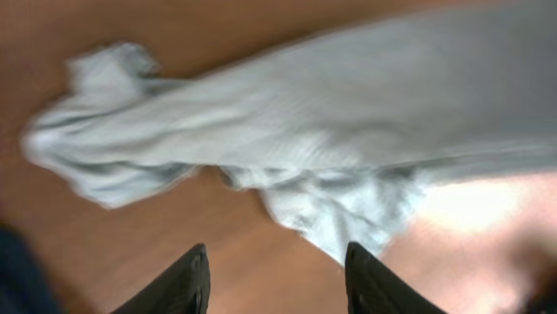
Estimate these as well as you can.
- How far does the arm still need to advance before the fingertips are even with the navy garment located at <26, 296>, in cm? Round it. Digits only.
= 10
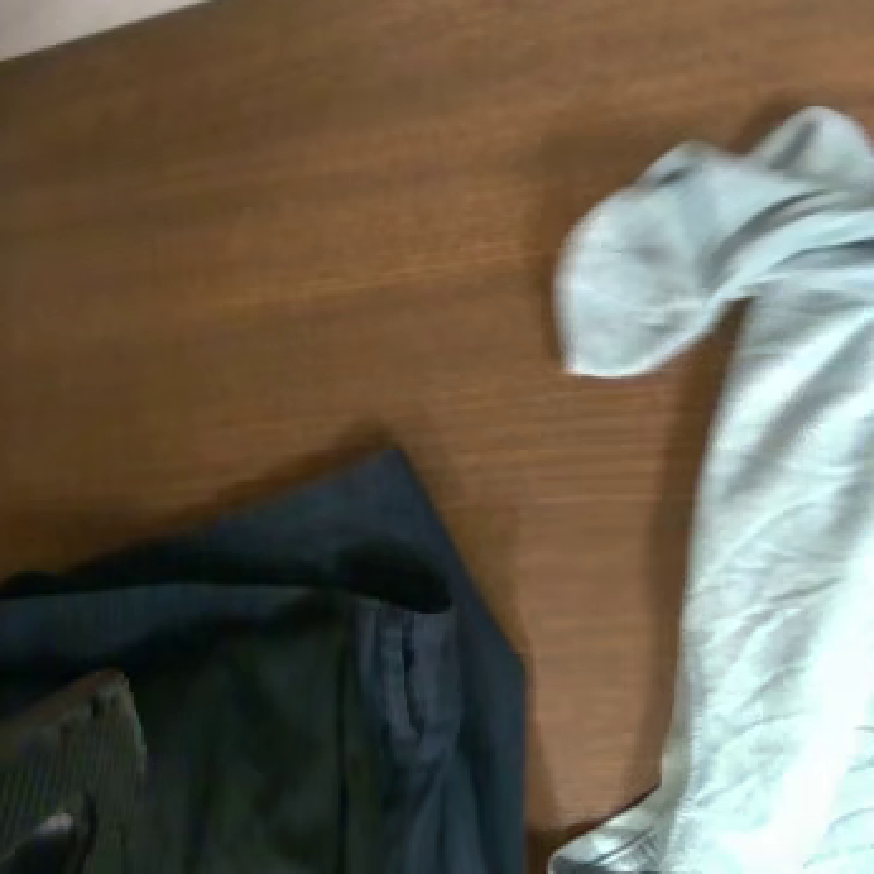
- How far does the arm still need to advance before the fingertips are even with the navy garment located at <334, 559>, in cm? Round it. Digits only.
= 21
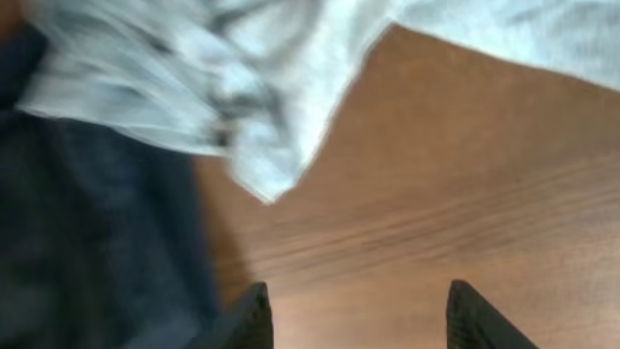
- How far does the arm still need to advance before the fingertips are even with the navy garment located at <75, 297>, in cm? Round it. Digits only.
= 10
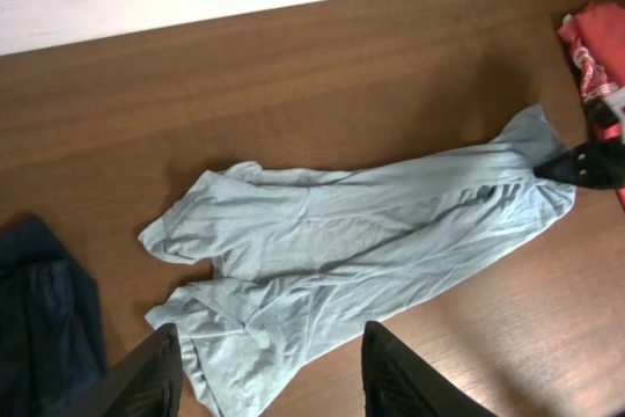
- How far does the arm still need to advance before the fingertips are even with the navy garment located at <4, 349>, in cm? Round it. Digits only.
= 19
